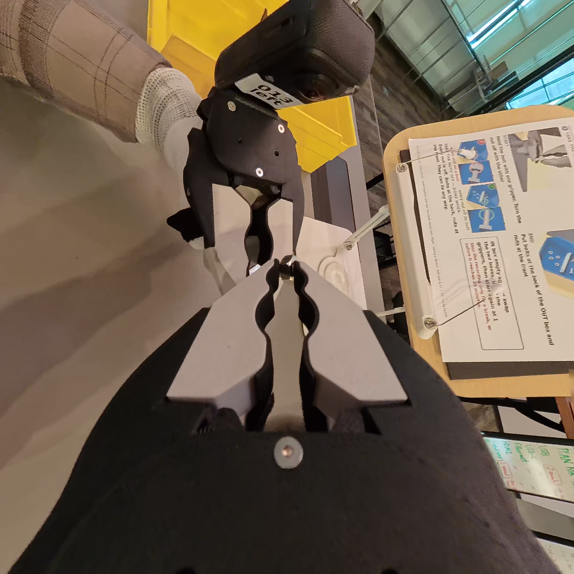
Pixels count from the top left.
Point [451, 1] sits 367.8 centimeters from the camera.
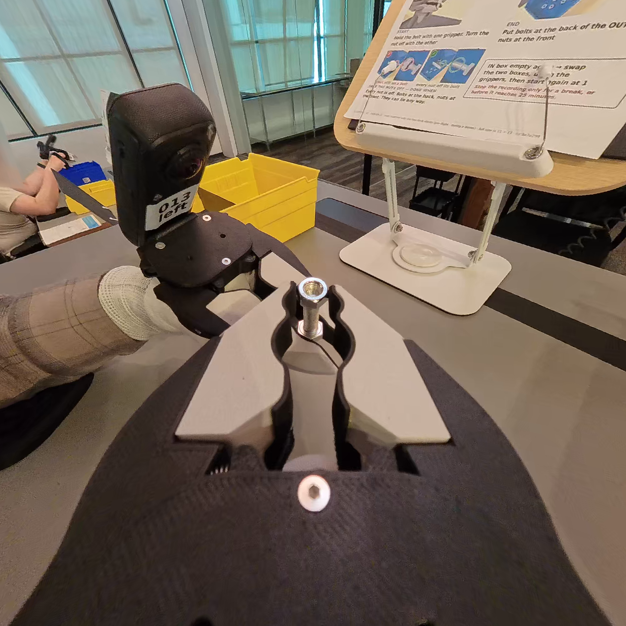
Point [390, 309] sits 35.1 centimeters from the camera.
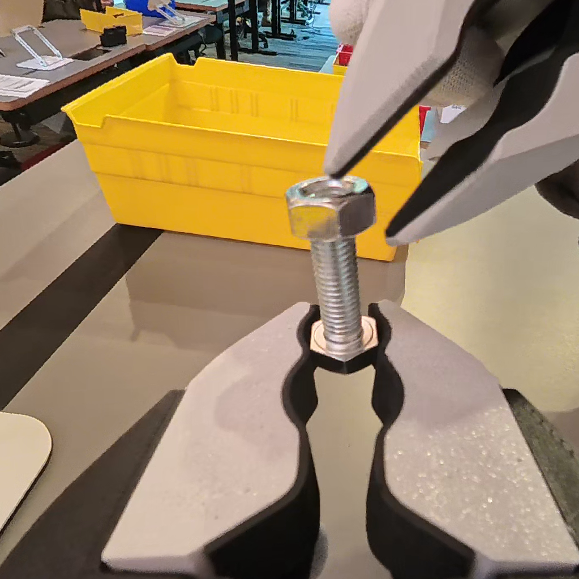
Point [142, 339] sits 34.0 centimeters from the camera.
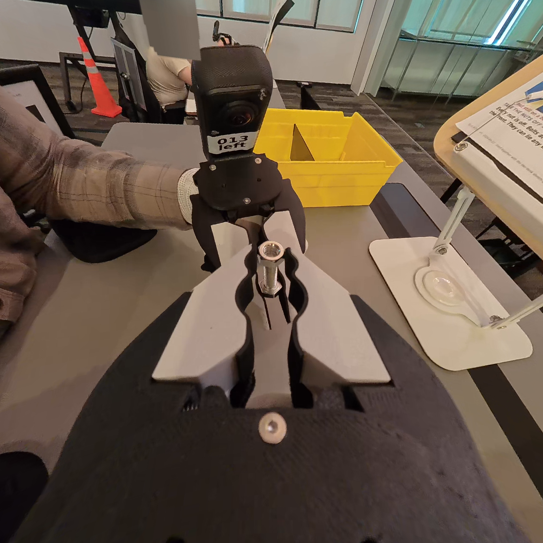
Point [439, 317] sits 33.0 centimeters from the camera.
